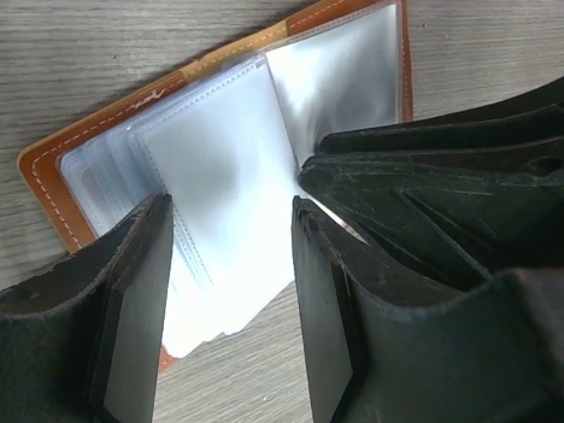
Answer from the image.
lateral correction for the card holder @ (45,174) = left
camera-to-card holder @ (45,174) distance = 0.14 m
